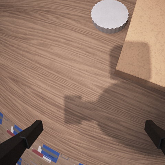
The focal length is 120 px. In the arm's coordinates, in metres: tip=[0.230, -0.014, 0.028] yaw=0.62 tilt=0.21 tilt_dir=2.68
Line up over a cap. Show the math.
Cap: pixel (109, 16)
Going straight down, the gripper lands at: (100, 110)
Offset right in the image ≈ 0.018 m
Offset up in the image ≈ 0.146 m
Image right, in the arm's axes = (cos(yaw), sin(yaw)) = (cos(0.62), sin(0.62)) = (0.814, 0.581)
Image up, in the arm's axes = (-sin(yaw), cos(yaw)) = (-0.581, 0.814)
Move = offset right × image right + offset up × image up = 0.018 × (0.814, 0.581) + 0.146 × (-0.581, 0.814) = (-0.070, 0.129) m
Goal = tip + move = (0.230, -0.014) + (-0.070, 0.129) = (0.160, 0.115) m
Distance to move = √((-0.070)² + 0.129²) = 0.147 m
Lined up before the move (within 0.02 m)? 0.147 ≥ 0.02, so no
